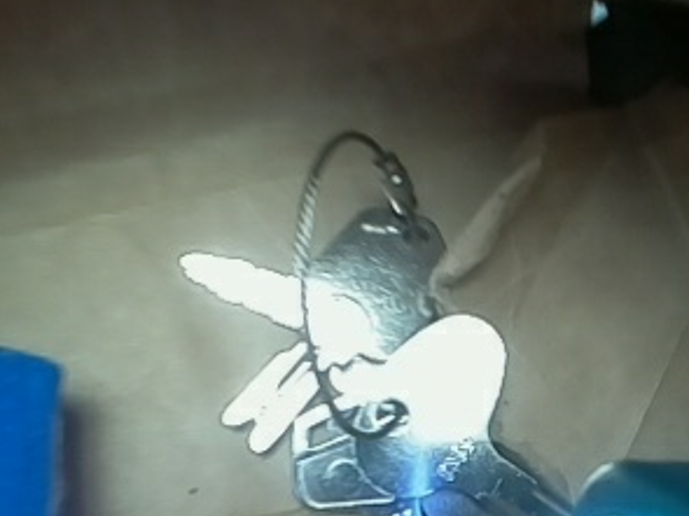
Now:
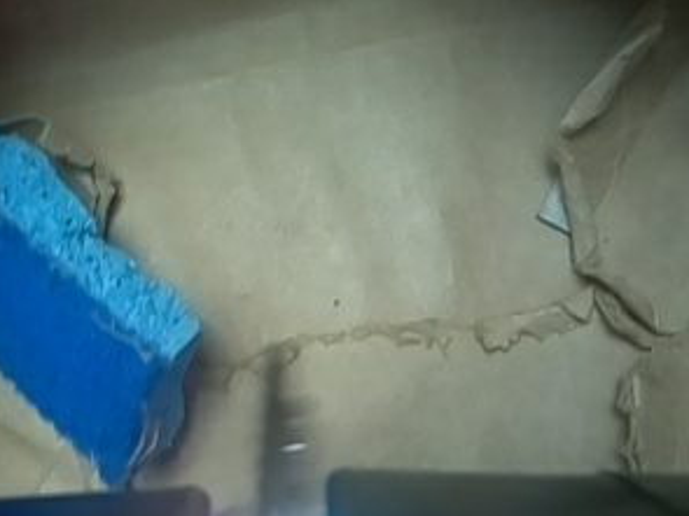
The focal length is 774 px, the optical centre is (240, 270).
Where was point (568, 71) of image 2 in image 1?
[451, 215]
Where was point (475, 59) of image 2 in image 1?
[347, 203]
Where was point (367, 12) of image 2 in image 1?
[227, 154]
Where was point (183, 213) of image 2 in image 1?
hidden
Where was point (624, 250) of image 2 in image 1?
[527, 415]
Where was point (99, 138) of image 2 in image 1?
out of view
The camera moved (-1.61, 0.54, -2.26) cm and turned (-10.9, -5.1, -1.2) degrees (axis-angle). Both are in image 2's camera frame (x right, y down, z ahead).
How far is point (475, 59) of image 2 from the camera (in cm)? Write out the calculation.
Same point in image 1: (347, 203)
Lens distortion: small
Without the rotation = (347, 203) rotated by (10.9, 5.1, 1.2) degrees = (427, 51)
Shift in x = 427 - 475 = -48 px
Pixels from centre = 427 - 240 = 187 px
Depth = (focal length * move right - pixels from centre * move ahead) / shift = (774 * (-1.61) - 187 * (-2.26)) / (-48) = (-1246.14 - (-422.62)) / (-48) = -823.52 / (-48) = 17.2 cm
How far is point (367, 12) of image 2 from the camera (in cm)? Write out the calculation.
Same point in image 1: (227, 154)
Lens distortion: small
Without the rotation = (227, 154) rotated by (10.9, 5.1, 1.2) degrees = (301, -3)
Shift in x = 301 - 367 = -66 px
Pixels from centre = 301 - 240 = 61 px
Depth = (focal length * move right - pixels from centre * move ahead) / shift = (774 * (-1.61) - 61 * (-2.26)) / (-66) = (-1246.14 - (-137.86)) / (-66) = -1108.28 / (-66) = 16.8 cm
